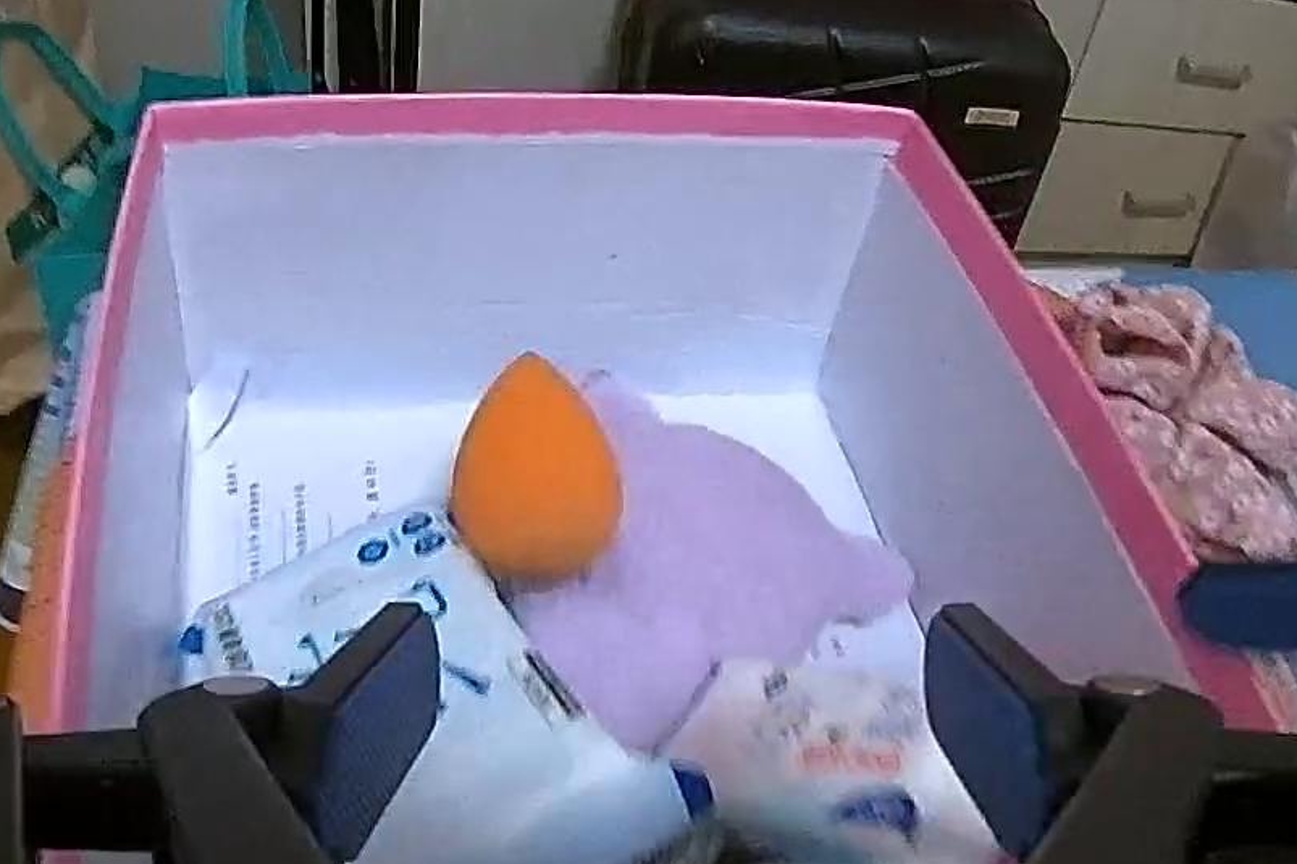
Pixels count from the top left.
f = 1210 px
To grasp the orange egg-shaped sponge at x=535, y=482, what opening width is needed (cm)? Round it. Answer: Best guess: 5cm.
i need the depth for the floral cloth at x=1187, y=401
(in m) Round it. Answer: 0.39m from the camera.
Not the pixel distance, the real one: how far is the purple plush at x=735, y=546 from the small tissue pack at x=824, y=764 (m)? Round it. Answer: My estimate is 0.08m.
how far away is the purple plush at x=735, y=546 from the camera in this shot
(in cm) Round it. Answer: The depth is 30cm.
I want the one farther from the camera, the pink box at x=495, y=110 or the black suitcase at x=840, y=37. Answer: The farther one is the black suitcase.
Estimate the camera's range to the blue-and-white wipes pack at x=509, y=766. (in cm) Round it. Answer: Its depth is about 22cm.
